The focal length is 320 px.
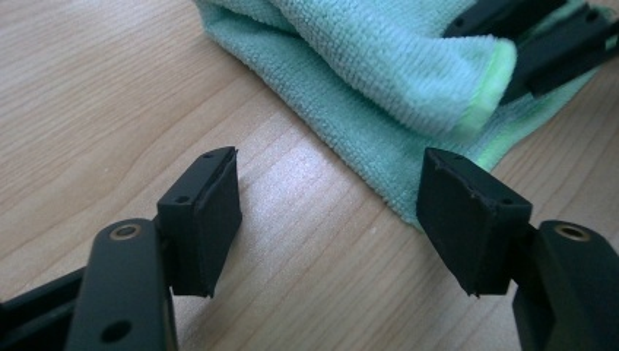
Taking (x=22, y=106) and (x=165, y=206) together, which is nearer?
(x=165, y=206)

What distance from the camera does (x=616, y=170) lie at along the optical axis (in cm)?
12.3

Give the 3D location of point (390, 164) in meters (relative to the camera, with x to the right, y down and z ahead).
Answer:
(0.029, -0.004, 0.112)

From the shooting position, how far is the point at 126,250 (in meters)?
0.062

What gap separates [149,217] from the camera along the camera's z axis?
104 mm

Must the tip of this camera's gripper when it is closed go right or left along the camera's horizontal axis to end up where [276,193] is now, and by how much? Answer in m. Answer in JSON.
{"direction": "left", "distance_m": 0.021}

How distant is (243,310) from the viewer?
0.314 feet

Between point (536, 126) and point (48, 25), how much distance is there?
0.203 metres

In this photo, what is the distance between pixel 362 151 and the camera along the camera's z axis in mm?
113

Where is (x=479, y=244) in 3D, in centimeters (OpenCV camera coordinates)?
(3.7, 1.5, 6.8)

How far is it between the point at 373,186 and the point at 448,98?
0.041 meters

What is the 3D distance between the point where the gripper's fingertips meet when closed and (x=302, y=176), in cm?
1.2

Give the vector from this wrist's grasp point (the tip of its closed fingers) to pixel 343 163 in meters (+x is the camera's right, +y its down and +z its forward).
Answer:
(0.003, -0.007, 0.004)

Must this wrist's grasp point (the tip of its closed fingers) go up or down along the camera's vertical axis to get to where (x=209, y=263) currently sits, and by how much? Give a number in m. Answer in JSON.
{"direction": "down", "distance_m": 0.018}

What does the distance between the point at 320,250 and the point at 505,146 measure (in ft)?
0.262

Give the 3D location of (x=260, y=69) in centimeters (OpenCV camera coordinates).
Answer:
(-1.9, -4.1, 12.2)

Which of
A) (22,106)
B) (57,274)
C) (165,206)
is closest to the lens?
(165,206)

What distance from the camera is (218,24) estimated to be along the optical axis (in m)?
0.127

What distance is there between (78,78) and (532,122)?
178 millimetres

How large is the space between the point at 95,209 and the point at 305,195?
0.229ft

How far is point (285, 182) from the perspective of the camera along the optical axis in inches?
4.40

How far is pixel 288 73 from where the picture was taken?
0.120 m

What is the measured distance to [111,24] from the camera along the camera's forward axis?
0.437ft

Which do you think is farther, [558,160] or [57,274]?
[558,160]

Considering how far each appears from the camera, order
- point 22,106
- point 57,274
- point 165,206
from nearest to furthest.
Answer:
point 165,206, point 57,274, point 22,106

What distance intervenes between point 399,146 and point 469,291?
0.171ft

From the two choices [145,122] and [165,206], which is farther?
[145,122]
